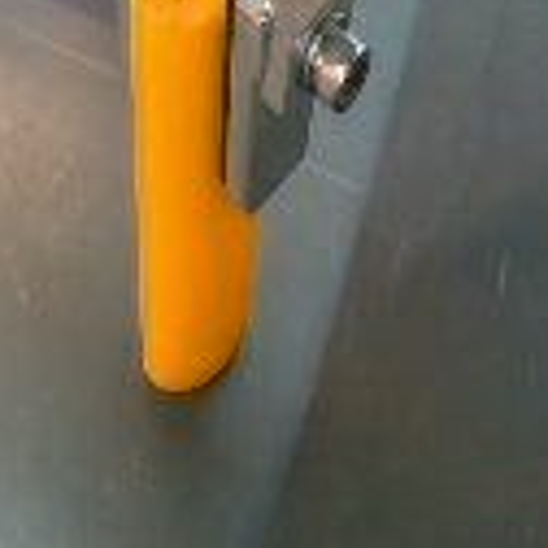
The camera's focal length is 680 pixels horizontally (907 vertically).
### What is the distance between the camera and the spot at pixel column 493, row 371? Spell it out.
sixteen centimetres

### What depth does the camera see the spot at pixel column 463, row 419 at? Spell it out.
sixteen centimetres

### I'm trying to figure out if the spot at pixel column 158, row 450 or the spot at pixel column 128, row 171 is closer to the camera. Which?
the spot at pixel column 158, row 450

